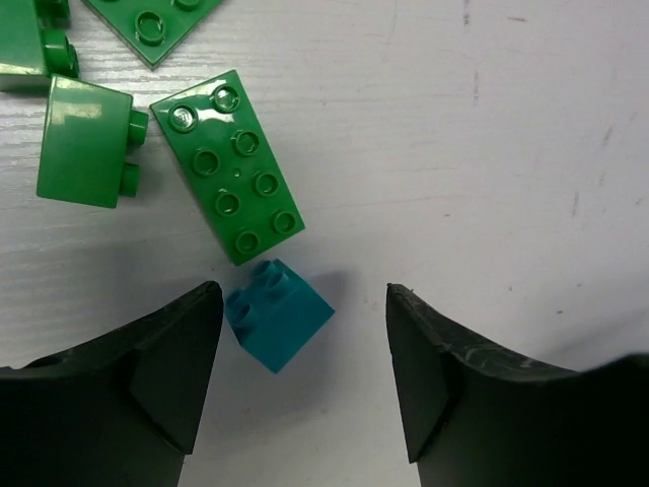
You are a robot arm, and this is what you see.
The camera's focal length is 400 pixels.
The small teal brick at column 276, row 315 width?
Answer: 31 mm
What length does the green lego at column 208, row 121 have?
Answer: 62 mm
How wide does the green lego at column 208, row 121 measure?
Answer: 32 mm
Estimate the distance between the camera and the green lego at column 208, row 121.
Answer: 135 mm
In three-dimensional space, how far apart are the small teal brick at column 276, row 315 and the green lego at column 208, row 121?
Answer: 70 mm
